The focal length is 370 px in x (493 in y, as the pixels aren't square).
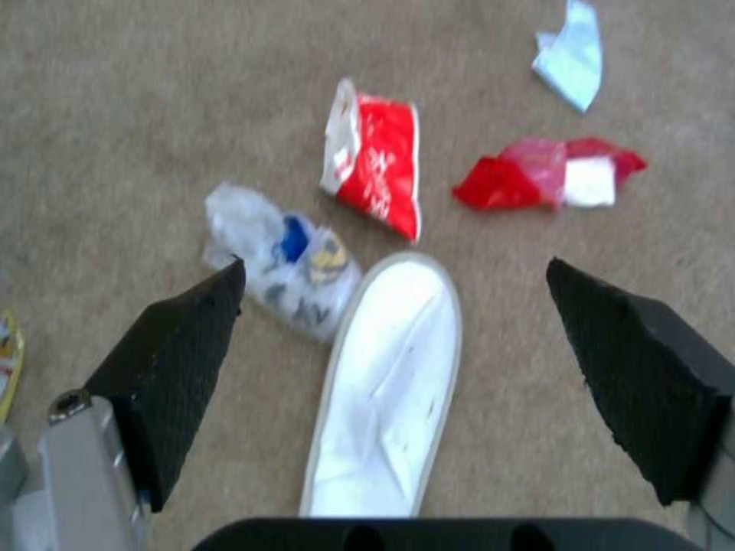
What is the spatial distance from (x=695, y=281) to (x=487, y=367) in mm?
275

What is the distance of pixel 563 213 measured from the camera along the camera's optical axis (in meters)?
0.431

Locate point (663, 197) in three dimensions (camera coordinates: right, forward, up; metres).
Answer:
(0.370, 0.460, 0.073)

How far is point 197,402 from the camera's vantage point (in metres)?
0.087

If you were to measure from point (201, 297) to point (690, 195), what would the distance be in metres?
0.592

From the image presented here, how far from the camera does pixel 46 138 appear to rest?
0.404 metres

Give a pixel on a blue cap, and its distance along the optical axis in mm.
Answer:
[294, 239], 326 mm

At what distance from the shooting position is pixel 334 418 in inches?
11.61

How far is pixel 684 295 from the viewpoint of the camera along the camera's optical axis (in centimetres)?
41.0

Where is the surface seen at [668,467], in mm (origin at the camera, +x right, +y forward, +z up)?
(62, 76, -30)

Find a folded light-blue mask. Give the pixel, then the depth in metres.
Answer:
(574,58), 0.512 metres

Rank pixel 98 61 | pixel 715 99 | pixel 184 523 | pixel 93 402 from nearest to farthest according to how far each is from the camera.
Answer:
pixel 93 402 → pixel 184 523 → pixel 98 61 → pixel 715 99

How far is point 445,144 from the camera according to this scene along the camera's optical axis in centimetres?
45.4

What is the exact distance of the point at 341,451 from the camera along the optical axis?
0.288 meters

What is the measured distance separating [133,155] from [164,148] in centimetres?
3.3

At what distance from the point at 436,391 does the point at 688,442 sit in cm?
25.3

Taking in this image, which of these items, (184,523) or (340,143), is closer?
(184,523)

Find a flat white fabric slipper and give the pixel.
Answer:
(387, 391)

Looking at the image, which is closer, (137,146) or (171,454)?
(171,454)

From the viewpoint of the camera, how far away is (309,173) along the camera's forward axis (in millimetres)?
420
